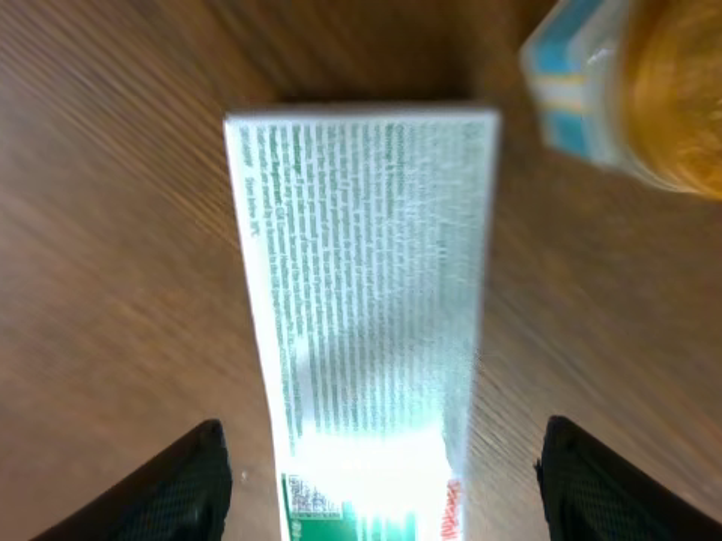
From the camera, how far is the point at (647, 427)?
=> 15.3 centimetres
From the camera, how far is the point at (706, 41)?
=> 6.2 centimetres
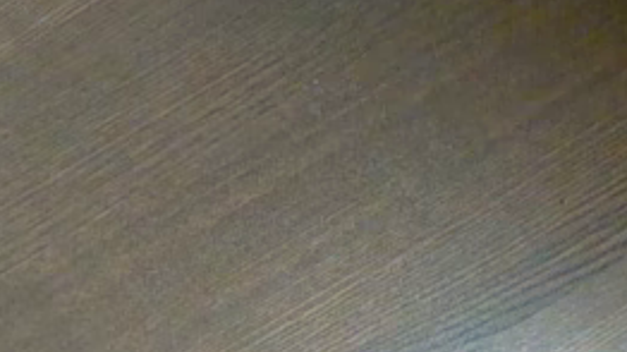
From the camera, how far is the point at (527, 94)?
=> 45.5 centimetres
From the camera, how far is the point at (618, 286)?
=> 44.3 centimetres
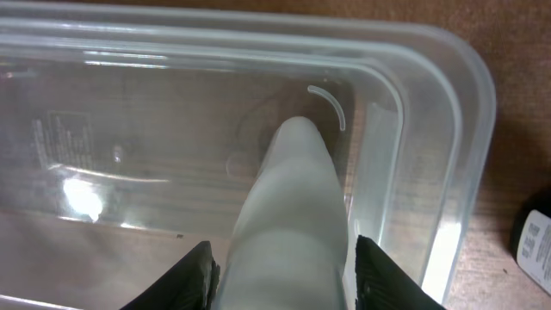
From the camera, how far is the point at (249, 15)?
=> 15.4 centimetres
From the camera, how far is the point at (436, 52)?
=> 14.5 centimetres
